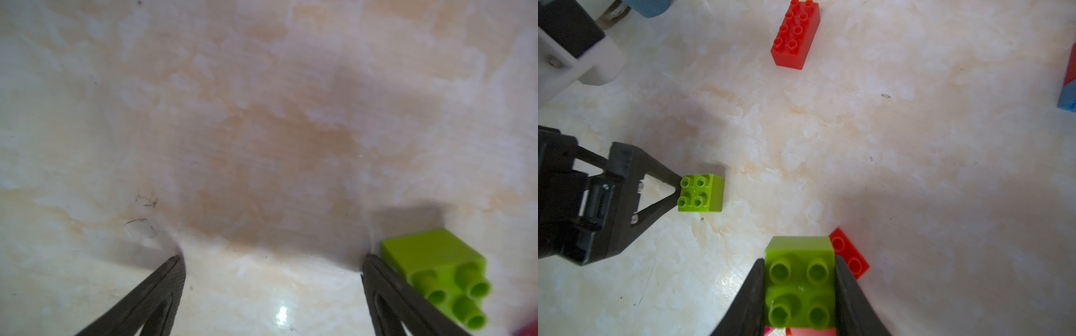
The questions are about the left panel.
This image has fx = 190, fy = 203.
fingertips to the loose green brick near (435, 271) ... 6.9 cm.
